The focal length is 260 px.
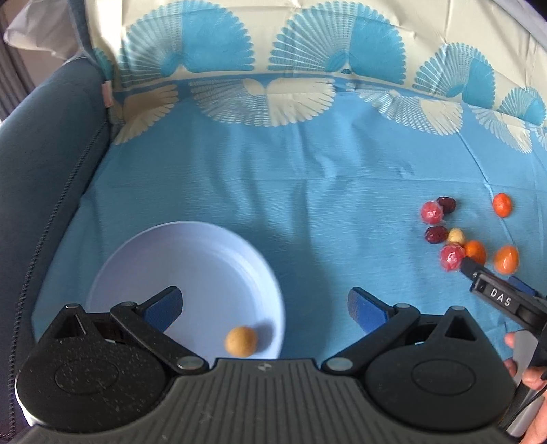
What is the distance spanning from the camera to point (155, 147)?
0.368 metres

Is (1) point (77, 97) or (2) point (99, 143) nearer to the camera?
(1) point (77, 97)

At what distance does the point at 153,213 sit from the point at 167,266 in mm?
84

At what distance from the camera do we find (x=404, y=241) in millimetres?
262

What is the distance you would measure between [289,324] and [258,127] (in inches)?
11.39

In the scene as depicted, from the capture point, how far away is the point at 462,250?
224 millimetres

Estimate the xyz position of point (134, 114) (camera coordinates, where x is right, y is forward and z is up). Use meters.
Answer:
(-0.265, 0.424, 0.226)

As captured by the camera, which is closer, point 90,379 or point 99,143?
point 90,379

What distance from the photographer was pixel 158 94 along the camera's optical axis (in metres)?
0.416

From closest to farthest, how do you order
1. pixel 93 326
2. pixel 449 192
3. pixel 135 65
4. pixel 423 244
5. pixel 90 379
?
pixel 90 379, pixel 93 326, pixel 423 244, pixel 449 192, pixel 135 65

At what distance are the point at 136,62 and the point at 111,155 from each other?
0.620 ft

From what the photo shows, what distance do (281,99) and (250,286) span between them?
0.337 m

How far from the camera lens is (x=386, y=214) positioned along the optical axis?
0.282 m

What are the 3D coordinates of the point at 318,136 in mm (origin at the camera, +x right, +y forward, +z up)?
(76, 356, 136)

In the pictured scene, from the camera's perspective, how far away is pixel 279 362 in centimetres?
6.1

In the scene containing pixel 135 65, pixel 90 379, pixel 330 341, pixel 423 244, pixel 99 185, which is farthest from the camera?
pixel 135 65

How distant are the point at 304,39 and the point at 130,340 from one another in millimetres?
483

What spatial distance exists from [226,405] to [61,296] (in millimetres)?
310

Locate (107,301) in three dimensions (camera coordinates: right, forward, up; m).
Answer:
(-0.167, 0.221, -0.077)

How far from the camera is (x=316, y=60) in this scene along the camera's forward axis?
0.386m

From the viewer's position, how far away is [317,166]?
325 mm

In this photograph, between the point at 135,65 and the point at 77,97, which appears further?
the point at 135,65

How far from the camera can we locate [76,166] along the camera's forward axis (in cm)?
31.3
